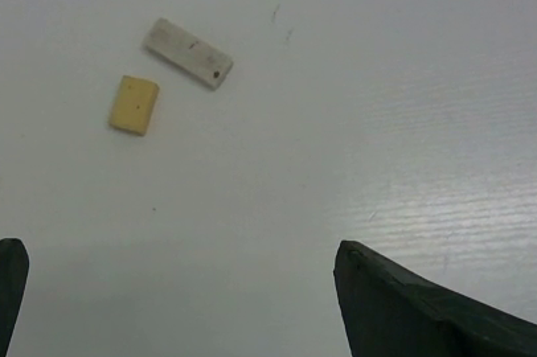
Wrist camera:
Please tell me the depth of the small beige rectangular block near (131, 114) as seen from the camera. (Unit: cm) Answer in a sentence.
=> Along the camera's viewing axis, the small beige rectangular block near (131, 114) is 31.3 centimeters out.
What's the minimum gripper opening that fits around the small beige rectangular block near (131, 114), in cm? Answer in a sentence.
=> Side to side, the width of the small beige rectangular block near (131, 114) is about 2.3 centimeters.
